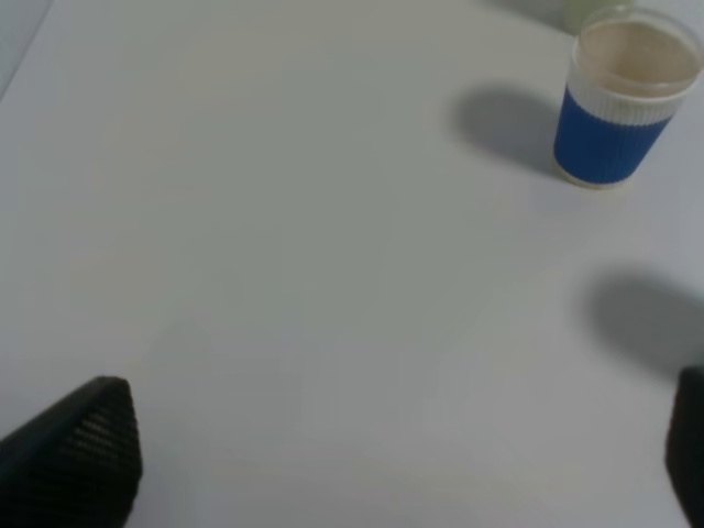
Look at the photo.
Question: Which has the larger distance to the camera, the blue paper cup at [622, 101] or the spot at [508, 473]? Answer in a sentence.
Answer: Between the blue paper cup at [622, 101] and the spot at [508, 473], the one lying at greater depth is the blue paper cup at [622, 101].

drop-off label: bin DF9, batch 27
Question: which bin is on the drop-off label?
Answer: The label says bin DF9.

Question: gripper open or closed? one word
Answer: Open

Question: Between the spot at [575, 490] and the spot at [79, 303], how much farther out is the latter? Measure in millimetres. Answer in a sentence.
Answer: Along the depth axis, the spot at [79, 303] lies beyond the spot at [575, 490] by 80 mm.

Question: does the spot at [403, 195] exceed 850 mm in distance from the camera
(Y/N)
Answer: N

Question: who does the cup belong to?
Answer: Can't tell from the photo.

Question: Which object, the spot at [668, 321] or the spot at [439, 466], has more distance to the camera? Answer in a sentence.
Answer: Of the spot at [668, 321] and the spot at [439, 466], the more distant from the viewpoint is the spot at [668, 321].

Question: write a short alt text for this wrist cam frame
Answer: A cup with a blue band stands near the top right of a mostly bare, pale surface, with dark gripper fingers at the lower edges.

